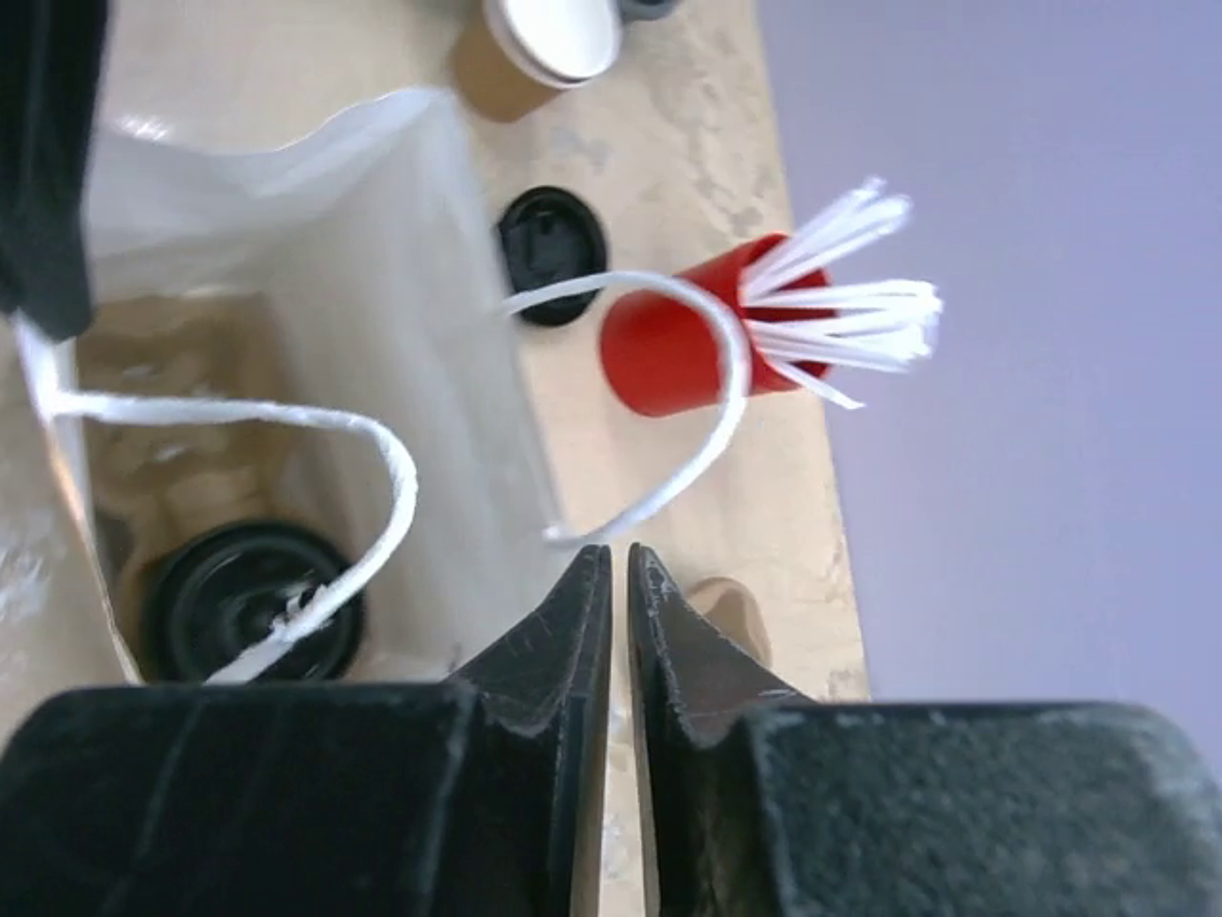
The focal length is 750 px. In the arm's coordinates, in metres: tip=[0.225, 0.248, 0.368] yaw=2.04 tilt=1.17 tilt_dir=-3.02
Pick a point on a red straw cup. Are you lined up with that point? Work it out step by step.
Red straw cup: at (655, 344)
Where the gripper would land if lowered straight down: (286, 580)
Offset right in the image ≈ 0.254 m
Offset up in the image ≈ 0.175 m
Image right, in the arm's axes = (cos(yaw), sin(yaw)) = (cos(2.04), sin(2.04)) = (-0.452, 0.892)
Image up, in the arm's axes = (-sin(yaw), cos(yaw)) = (-0.892, -0.452)
Move = offset right * image right + offset up * image up = 0.254 * (-0.452, 0.892) + 0.175 * (-0.892, -0.452) = (-0.271, 0.147) m
Goal = tip + move = (0.225, 0.248) + (-0.271, 0.147) = (-0.046, 0.395) m
Length of the move = sqrt((-0.271)^2 + 0.147^2) = 0.308 m
Lined up (within 0.02 m)? 0.308 >= 0.02, so no
